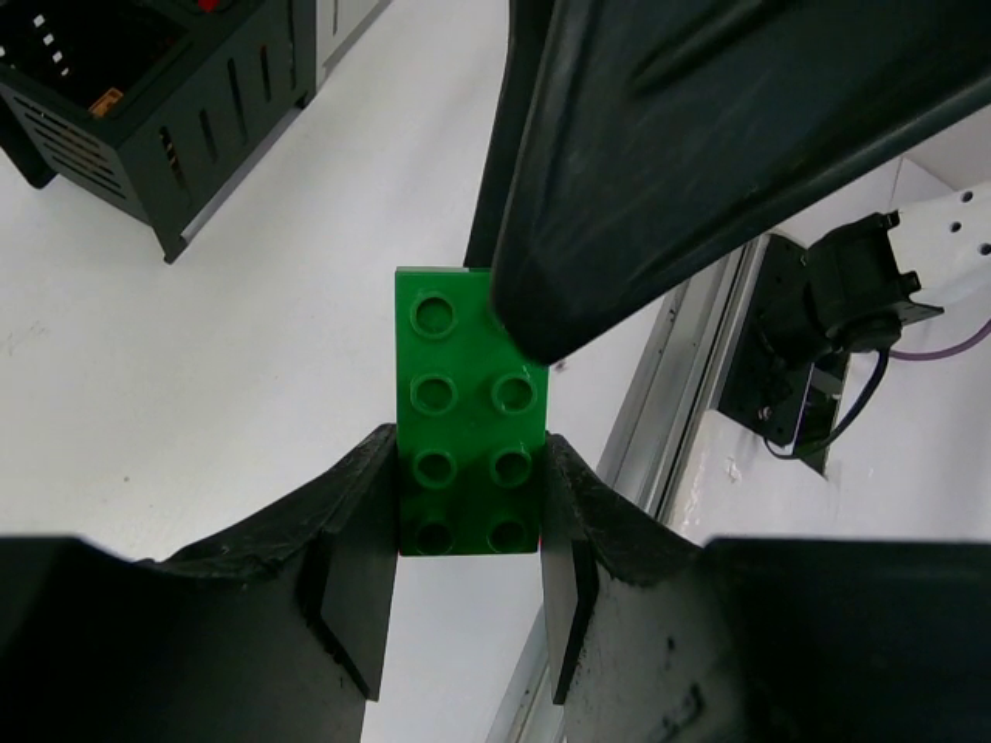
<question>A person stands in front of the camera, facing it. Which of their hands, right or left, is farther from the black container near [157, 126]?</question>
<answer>left</answer>
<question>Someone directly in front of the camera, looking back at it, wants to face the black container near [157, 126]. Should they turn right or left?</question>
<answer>right</answer>
